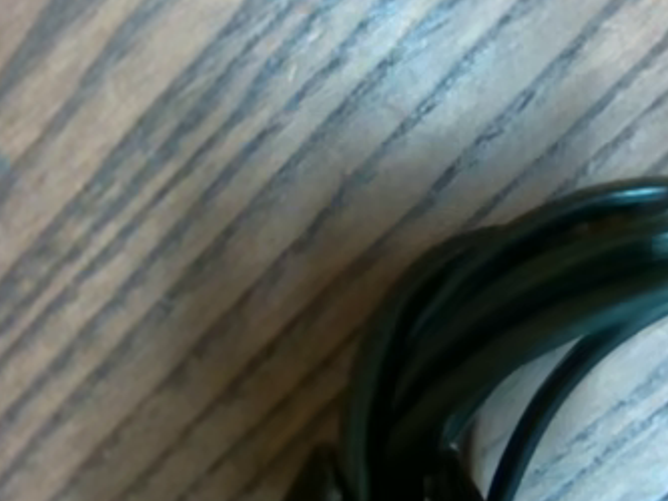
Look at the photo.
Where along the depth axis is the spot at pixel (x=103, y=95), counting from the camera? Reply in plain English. The spot at pixel (x=103, y=95) lies at roughly 0.108 meters from the camera.
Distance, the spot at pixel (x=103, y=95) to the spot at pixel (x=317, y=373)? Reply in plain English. The distance separating the spot at pixel (x=103, y=95) and the spot at pixel (x=317, y=373) is roughly 0.057 meters.
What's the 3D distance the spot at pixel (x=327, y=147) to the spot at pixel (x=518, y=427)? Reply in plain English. The real-world distance between the spot at pixel (x=327, y=147) and the spot at pixel (x=518, y=427) is approximately 0.055 meters.
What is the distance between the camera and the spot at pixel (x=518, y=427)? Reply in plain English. The range from the camera to the spot at pixel (x=518, y=427) is 0.104 meters.
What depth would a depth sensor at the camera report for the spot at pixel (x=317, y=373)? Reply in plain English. Measured from the camera, the spot at pixel (x=317, y=373) is 0.108 meters away.
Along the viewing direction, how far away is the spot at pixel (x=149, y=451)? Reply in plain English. The distance between the lens and the spot at pixel (x=149, y=451) is 0.112 meters.
